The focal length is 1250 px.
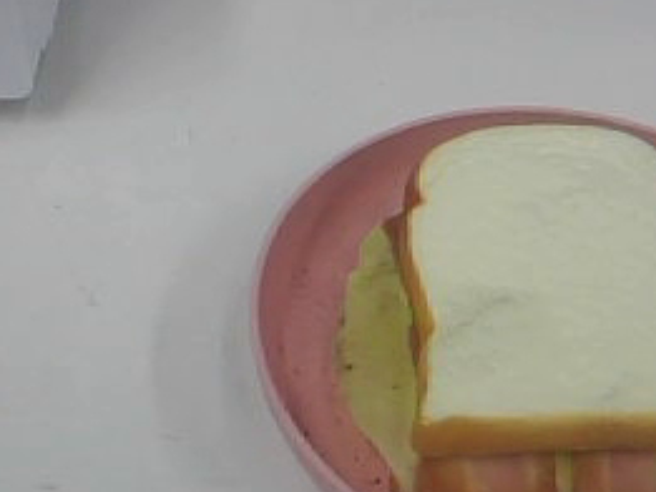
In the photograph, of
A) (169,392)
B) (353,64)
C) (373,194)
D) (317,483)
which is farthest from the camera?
(353,64)

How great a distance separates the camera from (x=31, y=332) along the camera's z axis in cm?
45.9

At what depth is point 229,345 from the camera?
1.501 feet

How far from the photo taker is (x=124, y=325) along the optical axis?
0.46 m

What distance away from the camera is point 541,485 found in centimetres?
39.0

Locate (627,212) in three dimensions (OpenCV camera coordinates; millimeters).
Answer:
(103, -11, 436)

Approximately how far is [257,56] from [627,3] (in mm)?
177

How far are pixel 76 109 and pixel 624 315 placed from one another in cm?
25.9

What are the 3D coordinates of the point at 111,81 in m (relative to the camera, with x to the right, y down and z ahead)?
(-0.096, -0.073, 0.556)

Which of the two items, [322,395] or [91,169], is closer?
[322,395]

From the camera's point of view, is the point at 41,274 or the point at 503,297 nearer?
the point at 503,297

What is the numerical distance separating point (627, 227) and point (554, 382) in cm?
7.4

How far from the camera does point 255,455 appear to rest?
42.5 centimetres

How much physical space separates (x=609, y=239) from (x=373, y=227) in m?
0.09

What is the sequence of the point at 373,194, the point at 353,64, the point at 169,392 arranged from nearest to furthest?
the point at 169,392
the point at 373,194
the point at 353,64

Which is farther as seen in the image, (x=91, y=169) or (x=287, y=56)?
(x=287, y=56)

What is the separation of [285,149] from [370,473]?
6.65 inches

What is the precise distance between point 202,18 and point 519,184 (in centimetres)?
20.8

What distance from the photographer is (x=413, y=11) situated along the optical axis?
0.59 m

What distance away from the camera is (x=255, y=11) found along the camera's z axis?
0.59 meters

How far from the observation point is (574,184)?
0.45m

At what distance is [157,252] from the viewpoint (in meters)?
0.49

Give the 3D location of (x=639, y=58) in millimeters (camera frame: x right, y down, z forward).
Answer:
(140, -84, 575)
